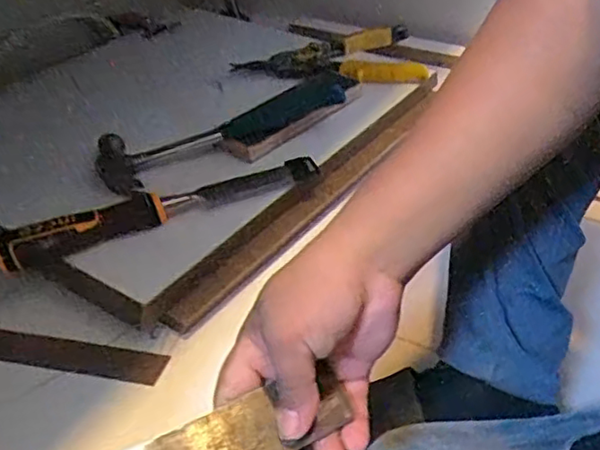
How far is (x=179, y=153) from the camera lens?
24.58 inches

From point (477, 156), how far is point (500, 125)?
23 millimetres

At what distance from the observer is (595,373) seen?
23.35 inches

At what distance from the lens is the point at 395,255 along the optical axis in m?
0.35

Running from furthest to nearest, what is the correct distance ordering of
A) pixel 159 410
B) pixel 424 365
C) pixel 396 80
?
pixel 396 80 > pixel 424 365 > pixel 159 410

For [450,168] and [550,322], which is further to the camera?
[550,322]

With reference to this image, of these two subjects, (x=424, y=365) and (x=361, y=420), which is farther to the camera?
(x=424, y=365)

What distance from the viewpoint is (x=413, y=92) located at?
692 mm

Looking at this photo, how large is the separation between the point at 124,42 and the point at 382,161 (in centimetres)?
37.2

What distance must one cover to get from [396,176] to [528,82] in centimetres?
9.5

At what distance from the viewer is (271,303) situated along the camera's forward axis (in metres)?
0.36

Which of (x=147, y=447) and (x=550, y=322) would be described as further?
(x=550, y=322)

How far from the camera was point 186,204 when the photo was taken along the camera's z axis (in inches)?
22.21

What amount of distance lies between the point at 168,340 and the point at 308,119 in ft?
0.85

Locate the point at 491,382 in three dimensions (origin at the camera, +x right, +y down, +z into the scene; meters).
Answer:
(0.158, 0.131, 0.486)

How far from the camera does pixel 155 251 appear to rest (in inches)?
23.00

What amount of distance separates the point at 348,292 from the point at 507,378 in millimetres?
221

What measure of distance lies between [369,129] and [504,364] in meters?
0.29

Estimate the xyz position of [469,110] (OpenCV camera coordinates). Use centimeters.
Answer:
(10.1, -6.8, 35.0)

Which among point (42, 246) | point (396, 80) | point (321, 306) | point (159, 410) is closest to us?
point (321, 306)

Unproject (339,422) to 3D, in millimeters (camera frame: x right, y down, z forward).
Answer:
(25, 118, 368)

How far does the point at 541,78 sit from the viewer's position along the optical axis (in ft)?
1.10

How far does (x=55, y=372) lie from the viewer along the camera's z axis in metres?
0.51
